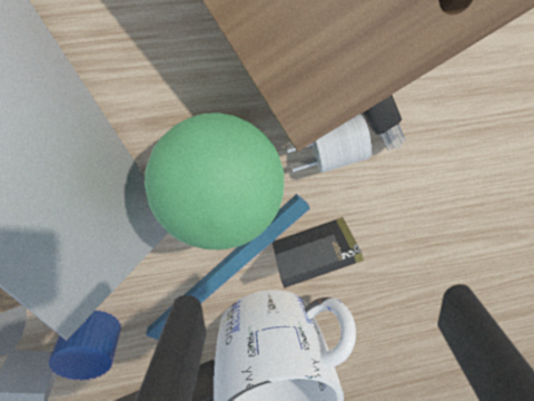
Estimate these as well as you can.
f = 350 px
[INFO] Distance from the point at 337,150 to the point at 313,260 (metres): 0.07 m
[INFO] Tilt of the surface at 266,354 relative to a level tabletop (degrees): 89°
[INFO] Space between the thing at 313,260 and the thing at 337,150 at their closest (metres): 0.05 m
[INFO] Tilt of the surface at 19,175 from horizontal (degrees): 51°
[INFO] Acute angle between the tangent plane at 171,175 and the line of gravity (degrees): 41°
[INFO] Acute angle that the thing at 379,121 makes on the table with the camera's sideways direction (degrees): 57°
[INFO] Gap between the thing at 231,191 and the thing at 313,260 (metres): 0.04 m
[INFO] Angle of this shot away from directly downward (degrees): 34°
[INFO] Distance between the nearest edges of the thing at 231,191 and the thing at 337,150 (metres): 0.01 m
